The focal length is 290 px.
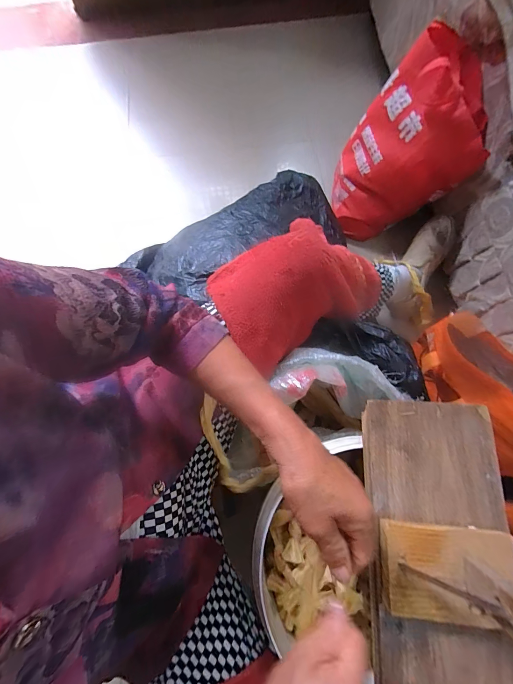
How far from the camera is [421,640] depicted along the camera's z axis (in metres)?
0.32

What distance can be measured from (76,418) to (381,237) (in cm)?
87.5

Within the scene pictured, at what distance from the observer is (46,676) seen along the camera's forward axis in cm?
17.2

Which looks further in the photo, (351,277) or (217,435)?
(351,277)

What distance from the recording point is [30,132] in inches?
55.55

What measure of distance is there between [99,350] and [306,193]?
2.098ft

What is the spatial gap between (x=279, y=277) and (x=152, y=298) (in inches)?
8.22

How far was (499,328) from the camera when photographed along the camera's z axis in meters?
0.60

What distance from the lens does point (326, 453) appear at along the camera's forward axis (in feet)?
0.85

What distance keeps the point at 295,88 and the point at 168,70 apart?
51.4cm

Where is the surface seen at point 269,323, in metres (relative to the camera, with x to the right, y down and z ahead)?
(0.019, -0.028, 0.434)

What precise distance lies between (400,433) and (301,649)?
0.24m

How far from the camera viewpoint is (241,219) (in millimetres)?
607

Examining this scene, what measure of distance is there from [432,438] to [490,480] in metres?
0.08

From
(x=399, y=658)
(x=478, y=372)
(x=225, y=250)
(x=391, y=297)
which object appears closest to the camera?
(x=399, y=658)

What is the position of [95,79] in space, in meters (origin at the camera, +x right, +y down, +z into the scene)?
(-0.699, -1.138, 1.266)

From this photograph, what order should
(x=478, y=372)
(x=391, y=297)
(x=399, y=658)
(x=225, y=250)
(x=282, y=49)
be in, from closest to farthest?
(x=399, y=658) < (x=478, y=372) < (x=225, y=250) < (x=391, y=297) < (x=282, y=49)

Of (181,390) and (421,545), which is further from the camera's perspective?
(181,390)

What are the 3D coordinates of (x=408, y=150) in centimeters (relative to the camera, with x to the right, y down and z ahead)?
(32.8, -41.4, 63.2)

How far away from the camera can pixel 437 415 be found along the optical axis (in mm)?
389

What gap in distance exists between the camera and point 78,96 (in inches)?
51.81

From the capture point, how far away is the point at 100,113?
137.5cm

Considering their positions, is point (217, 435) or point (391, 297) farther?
point (391, 297)
